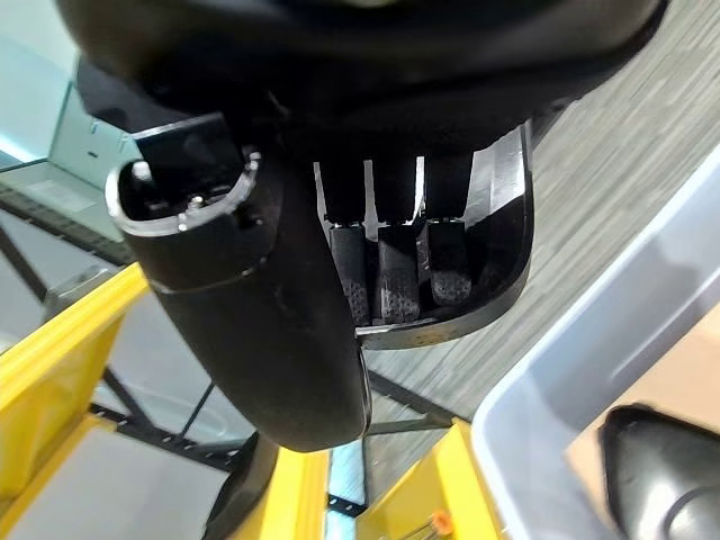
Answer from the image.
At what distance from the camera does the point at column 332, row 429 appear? roughly 77 mm
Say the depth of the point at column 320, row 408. roughly 71 mm
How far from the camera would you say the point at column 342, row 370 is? roughly 68 mm
